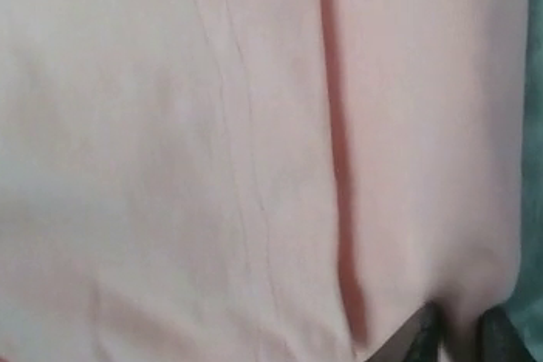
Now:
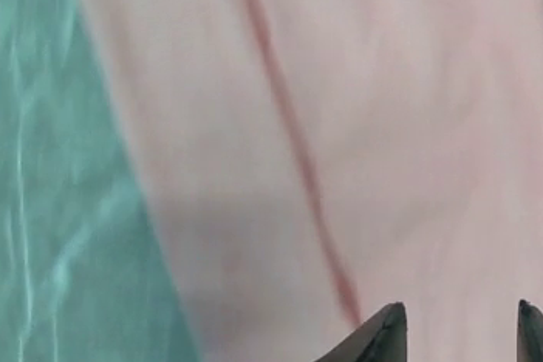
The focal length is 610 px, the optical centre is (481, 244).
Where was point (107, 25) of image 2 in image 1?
out of view
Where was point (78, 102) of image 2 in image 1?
out of view
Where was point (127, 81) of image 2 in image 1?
out of view
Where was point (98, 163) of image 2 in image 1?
out of view
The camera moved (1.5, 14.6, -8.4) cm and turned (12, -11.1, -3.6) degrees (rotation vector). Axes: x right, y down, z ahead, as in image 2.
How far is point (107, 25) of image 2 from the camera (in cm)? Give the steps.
In image 1: out of view, so can't triangulate
Estimated depth ≈ 29.0 cm
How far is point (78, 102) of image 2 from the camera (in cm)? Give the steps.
In image 1: out of view, so can't triangulate
Estimated depth ≈ 30.8 cm
